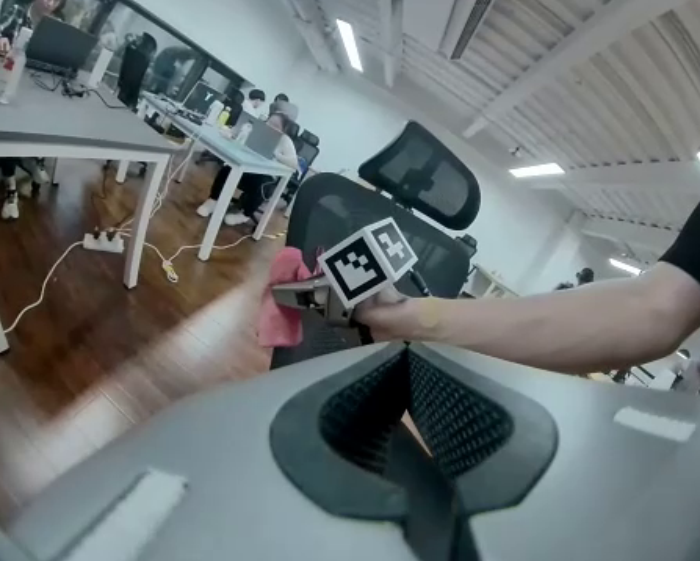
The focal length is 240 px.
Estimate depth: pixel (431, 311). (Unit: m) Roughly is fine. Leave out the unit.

0.24

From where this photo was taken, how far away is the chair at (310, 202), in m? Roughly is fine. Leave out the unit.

0.37

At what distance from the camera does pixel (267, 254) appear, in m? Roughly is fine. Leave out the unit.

2.15

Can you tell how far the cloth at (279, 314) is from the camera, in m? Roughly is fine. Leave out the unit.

0.36

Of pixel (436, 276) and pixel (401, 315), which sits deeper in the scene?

pixel (436, 276)

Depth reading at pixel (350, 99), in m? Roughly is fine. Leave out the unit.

3.66

